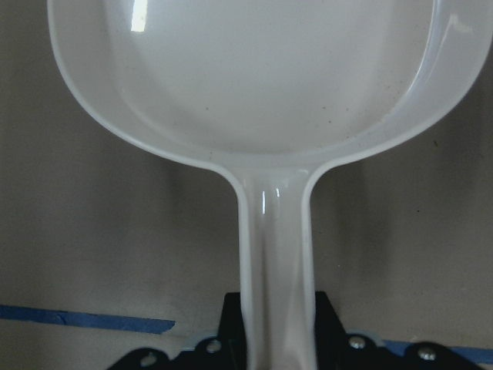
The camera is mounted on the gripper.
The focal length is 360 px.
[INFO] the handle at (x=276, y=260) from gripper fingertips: 3 centimetres.
